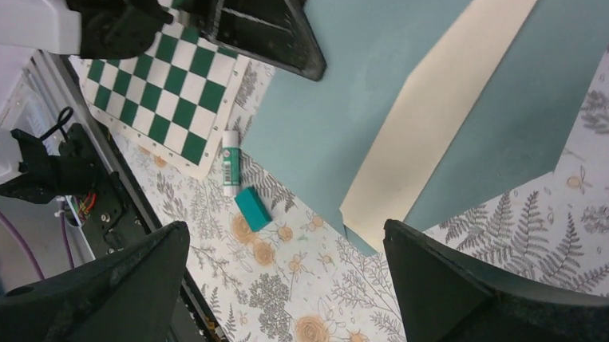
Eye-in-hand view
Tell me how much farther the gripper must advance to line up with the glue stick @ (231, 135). 0.243 m
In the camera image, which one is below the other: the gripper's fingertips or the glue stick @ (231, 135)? The gripper's fingertips
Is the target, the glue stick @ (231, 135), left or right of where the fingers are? Left
